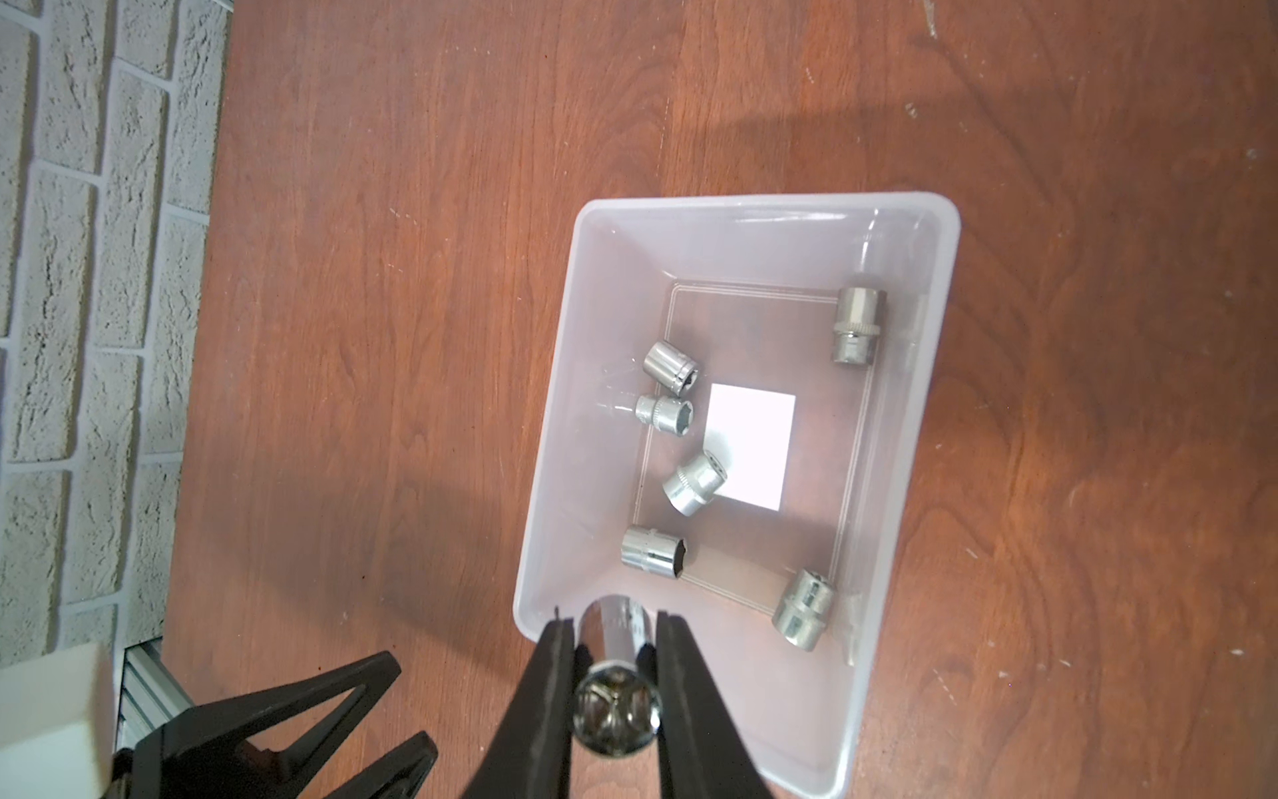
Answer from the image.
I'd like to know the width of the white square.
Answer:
About 0.036 m.
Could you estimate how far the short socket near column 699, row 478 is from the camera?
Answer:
About 0.194 m.
